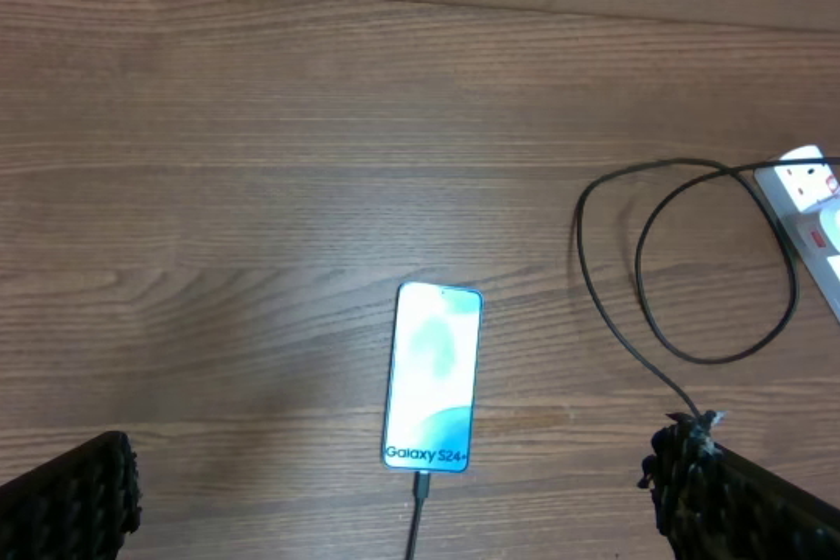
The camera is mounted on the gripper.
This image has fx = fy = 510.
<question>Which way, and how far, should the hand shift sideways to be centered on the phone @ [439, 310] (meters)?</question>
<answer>0.051 m right.</answer>
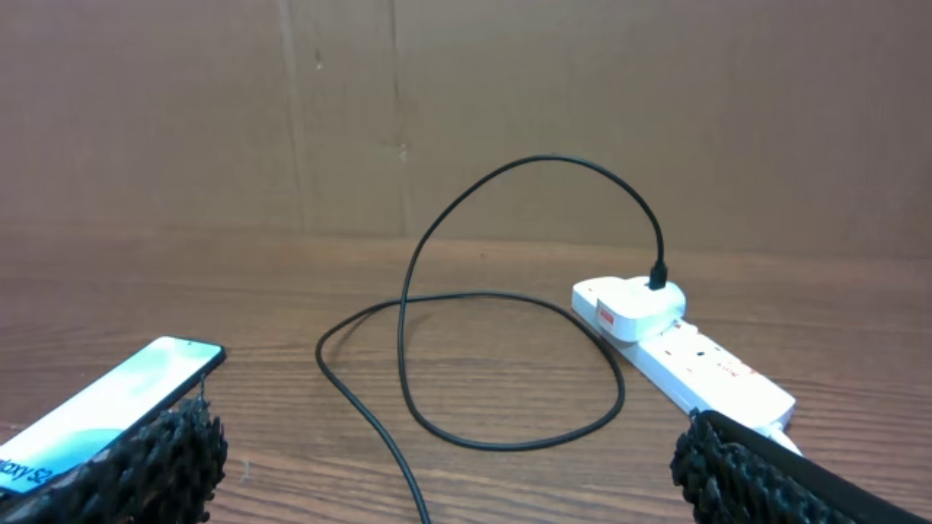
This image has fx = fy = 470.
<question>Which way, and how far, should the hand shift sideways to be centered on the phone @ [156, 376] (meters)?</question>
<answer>0.251 m left.</answer>
